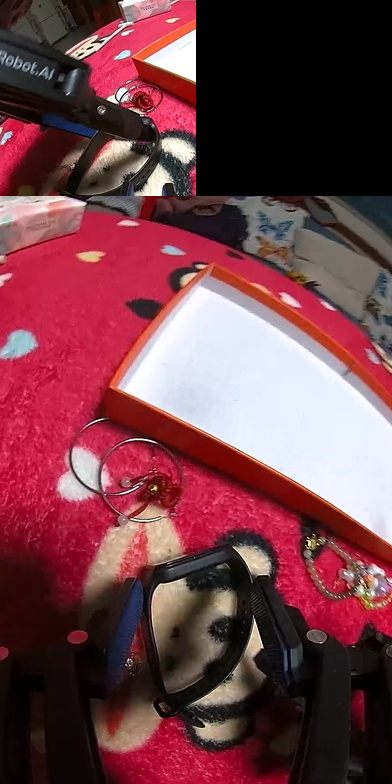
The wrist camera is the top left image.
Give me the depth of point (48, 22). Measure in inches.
164.0in
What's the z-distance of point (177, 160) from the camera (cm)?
13.5cm
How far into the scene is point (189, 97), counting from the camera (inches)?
6.7in
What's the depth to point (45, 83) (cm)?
7.2cm
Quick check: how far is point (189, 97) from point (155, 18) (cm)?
33.4cm
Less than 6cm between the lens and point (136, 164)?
no
